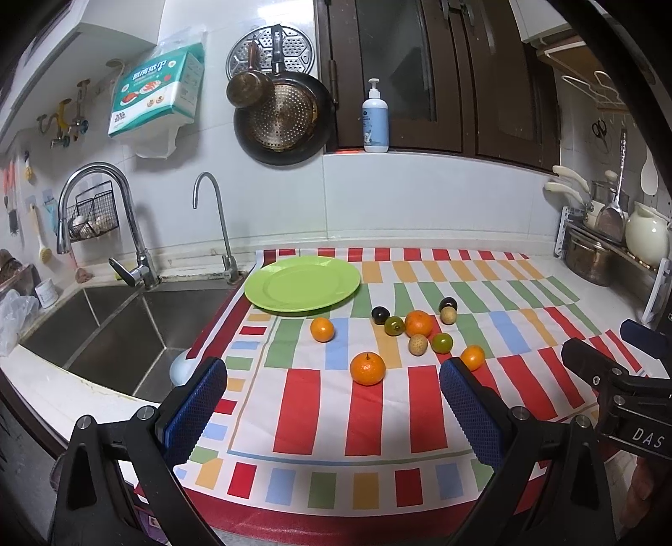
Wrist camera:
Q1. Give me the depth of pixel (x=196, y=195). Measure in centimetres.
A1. 37.8 cm

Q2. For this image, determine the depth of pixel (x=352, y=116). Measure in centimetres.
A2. 53.8 cm

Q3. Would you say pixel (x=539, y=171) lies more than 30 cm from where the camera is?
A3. Yes

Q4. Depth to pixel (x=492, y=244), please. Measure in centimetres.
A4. 59.6 cm

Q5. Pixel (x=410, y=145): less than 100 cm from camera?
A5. Yes

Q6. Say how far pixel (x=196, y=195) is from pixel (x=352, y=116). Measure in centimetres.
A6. 41.8 cm

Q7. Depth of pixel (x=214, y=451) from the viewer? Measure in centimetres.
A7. 20.1 cm

